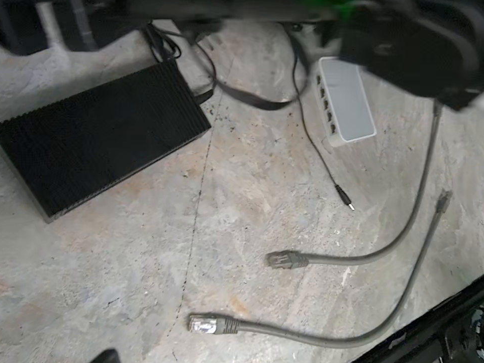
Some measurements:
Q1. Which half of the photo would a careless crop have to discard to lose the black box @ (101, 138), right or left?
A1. left

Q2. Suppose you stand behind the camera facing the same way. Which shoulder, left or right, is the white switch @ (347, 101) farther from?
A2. left

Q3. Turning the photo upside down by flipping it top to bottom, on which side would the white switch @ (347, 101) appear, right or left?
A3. right

